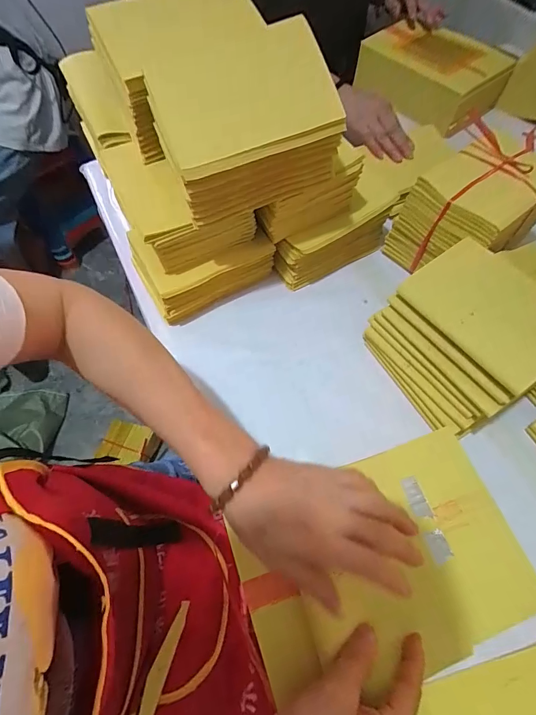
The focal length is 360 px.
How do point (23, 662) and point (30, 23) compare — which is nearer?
point (23, 662)

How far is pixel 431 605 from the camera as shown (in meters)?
0.287

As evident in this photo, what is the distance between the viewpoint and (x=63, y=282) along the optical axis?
0.973ft

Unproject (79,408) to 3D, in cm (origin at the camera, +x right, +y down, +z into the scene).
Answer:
(-69.4, 18.6, 134.2)

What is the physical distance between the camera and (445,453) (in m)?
0.349

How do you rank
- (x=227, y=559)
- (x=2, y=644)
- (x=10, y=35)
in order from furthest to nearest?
(x=10, y=35), (x=227, y=559), (x=2, y=644)

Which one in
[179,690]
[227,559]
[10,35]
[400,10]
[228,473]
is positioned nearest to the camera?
[228,473]

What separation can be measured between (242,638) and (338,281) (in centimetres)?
45.9

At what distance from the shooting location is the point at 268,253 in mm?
473

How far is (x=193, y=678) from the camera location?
37.9cm

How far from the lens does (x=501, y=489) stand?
1.453 ft

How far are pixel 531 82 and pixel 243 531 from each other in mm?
929

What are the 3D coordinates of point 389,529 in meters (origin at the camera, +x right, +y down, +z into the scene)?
(0.086, 0.123, 0.261)

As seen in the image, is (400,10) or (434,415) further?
(400,10)

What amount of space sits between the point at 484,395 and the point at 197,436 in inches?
11.33

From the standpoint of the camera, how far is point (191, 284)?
0.443m

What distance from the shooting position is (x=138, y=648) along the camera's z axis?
0.380m

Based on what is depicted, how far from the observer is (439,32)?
0.710 m

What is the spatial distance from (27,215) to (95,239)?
30.2 cm

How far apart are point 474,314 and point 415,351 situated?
0.232ft

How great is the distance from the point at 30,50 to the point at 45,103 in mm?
124

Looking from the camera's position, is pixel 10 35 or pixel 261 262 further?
pixel 10 35

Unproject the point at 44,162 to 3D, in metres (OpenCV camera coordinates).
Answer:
(-0.765, -0.668, 1.247)
